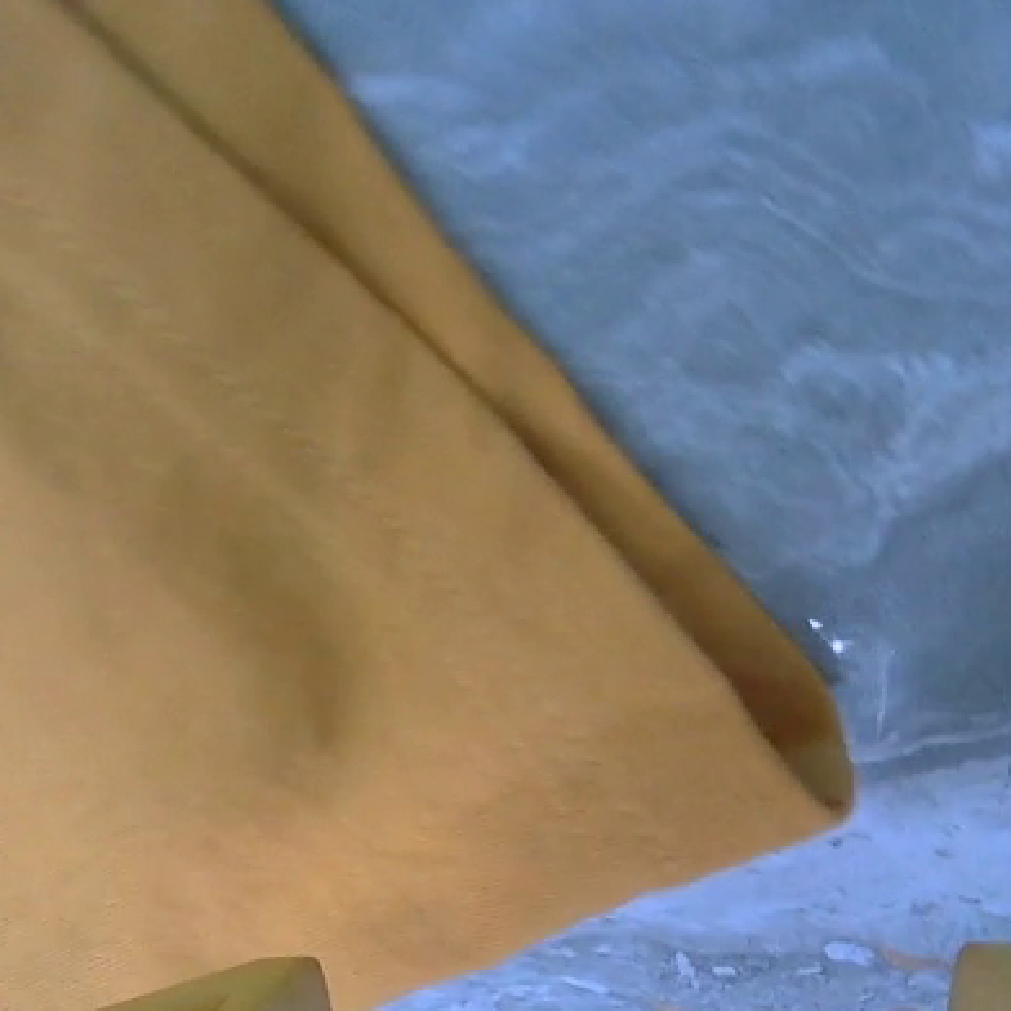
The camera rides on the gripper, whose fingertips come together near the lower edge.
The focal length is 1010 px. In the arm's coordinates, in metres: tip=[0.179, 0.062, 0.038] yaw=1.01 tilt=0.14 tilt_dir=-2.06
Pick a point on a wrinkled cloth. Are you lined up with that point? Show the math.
Wrinkled cloth: pixel (251, 620)
Going straight down, the gripper lands at: (660, 888)
Gap right in the image ≈ -0.045 m
Gap up in the image ≈ 0.026 m
Image right, in the arm's axes = (cos(yaw), sin(yaw)) = (cos(1.01), sin(1.01)) = (0.532, 0.847)
Image up, in the arm's axes = (-sin(yaw), cos(yaw)) = (-0.847, 0.532)
Move = gap right · image right + gap up · image up = -0.045 · (0.532, 0.847) + 0.026 · (-0.847, 0.532) = (-0.046, -0.024) m
New position = tip + move = (0.179, 0.062) + (-0.046, -0.024) = (0.133, 0.038) m
Length of the move = √((-0.046)² + (-0.024)²) = 0.052 m
Lined up (within 0.02 m)? 0.052 ≥ 0.02, so no
